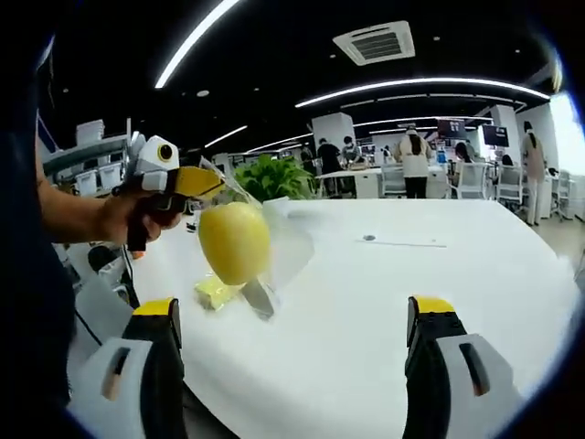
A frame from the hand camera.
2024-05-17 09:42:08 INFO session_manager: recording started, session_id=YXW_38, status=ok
Q: Please determine how far apart the spot seen at column 216, row 291 and point column 214, row 187 are. No need to be exact. Don't use digits.
A: eleven inches
Q: distance from the green leafy plant seen at column 274, row 176 to the spot seen at column 234, row 241? No need to be exact. Don't use digits.
A: twenty-six inches
Q: How far does the camera sit from the white table seen at column 384, row 311? No need to be exact. Don't use digits.
A: eleven inches
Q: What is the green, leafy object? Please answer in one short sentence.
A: It is a plant.
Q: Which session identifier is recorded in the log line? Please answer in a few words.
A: YXW_38
Q: What's the distance from my viewpoint to the spot seen at column 216, row 291? No need to be exact. Don't use digits.
A: fourteen inches
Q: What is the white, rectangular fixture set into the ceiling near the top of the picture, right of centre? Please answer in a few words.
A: An air-conditioning vent
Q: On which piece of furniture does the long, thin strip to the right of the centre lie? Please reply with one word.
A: Table
